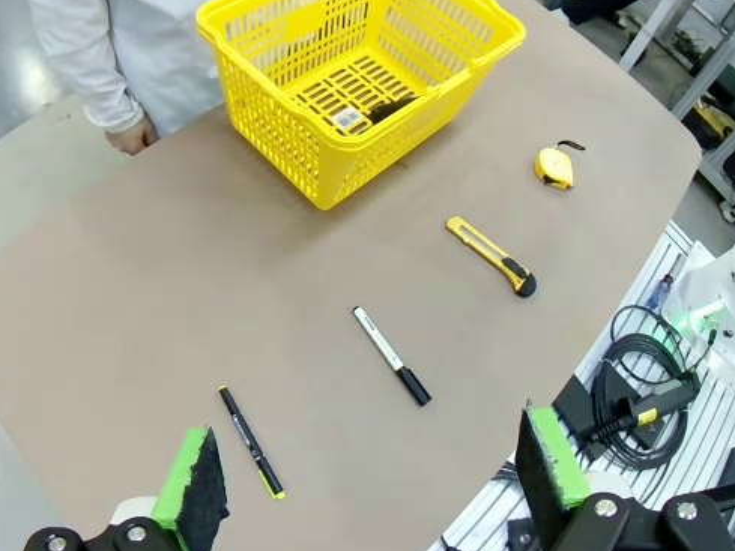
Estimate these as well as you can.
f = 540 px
Can you measure the basket @ (299, 153) to the marker @ (391, 356)? Round it.
about 25 centimeters

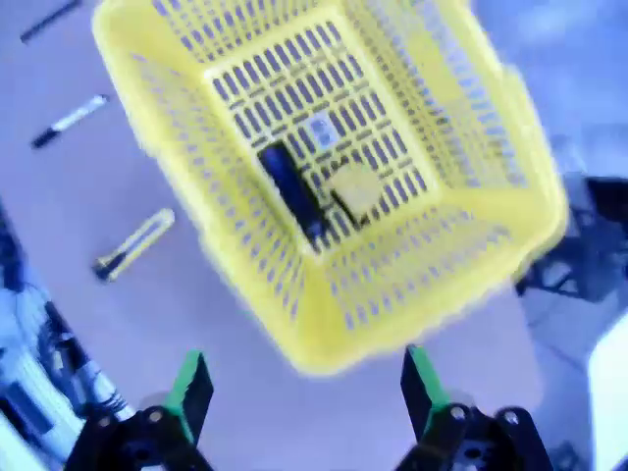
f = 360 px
Can you measure the point at (110, 290) to the tape measure @ (353, 189)? Round it.
about 31 centimeters

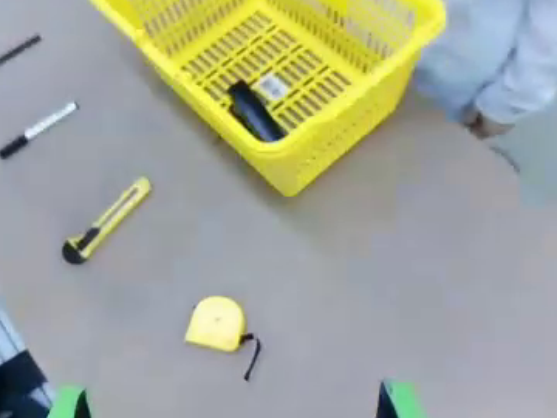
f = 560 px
Can you measure the point at (245, 262) to the point at (99, 166)? Round it.
about 24 centimeters

